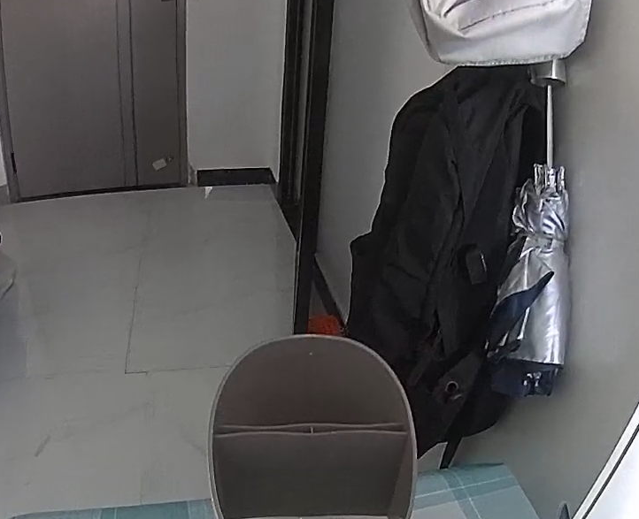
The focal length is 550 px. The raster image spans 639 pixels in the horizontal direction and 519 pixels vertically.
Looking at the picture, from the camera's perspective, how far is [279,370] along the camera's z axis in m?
0.297

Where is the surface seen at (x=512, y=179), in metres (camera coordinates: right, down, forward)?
(0.185, -0.085, 0.504)

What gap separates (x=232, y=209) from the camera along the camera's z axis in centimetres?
220.6

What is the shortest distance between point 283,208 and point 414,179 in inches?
67.32

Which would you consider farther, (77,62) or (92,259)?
(77,62)

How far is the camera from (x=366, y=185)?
1183mm

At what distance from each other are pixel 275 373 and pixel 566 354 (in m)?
0.352

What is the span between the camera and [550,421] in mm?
530

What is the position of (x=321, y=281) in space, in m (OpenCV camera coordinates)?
(0.006, 0.058, 1.436)

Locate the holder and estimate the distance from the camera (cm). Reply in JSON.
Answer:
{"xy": [311, 464], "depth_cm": 27.9}

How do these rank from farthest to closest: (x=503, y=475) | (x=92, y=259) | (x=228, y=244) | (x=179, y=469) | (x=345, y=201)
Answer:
(x=228, y=244) > (x=92, y=259) > (x=345, y=201) > (x=179, y=469) > (x=503, y=475)

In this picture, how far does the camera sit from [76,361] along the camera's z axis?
1.204 metres

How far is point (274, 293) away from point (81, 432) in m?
0.726

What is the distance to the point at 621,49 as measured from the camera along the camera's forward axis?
41.7 centimetres

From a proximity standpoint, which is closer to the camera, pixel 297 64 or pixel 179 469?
pixel 179 469

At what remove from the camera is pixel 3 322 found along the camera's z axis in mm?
1341

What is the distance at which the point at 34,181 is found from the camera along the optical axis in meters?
2.288

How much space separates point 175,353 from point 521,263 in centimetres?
97.5
